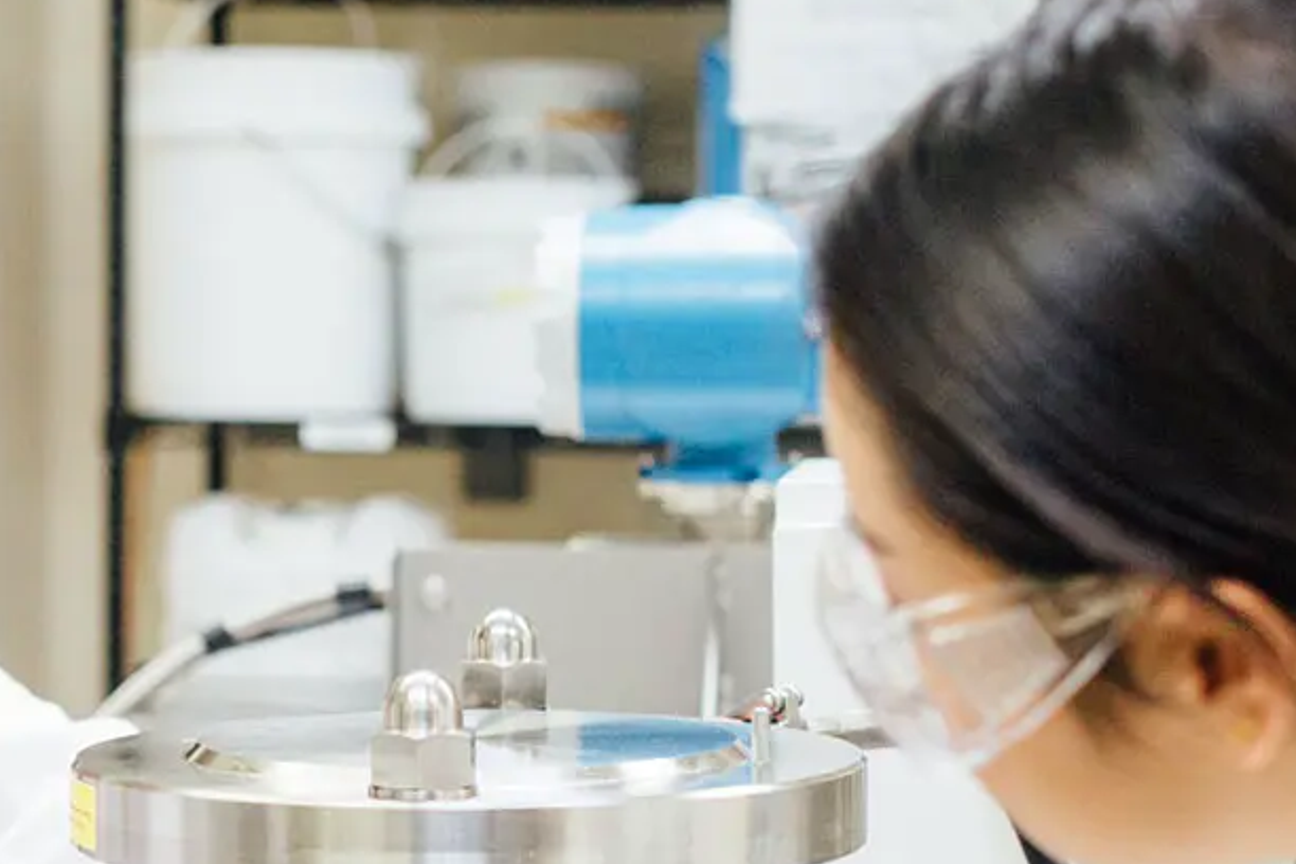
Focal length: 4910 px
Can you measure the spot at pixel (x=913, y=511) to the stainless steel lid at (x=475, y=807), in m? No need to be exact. 0.2
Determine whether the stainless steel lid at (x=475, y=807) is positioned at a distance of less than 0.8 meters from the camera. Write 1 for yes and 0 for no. 0
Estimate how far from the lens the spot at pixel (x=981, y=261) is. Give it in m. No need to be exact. 1.5
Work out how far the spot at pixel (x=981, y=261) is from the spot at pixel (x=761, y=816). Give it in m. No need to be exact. 0.3
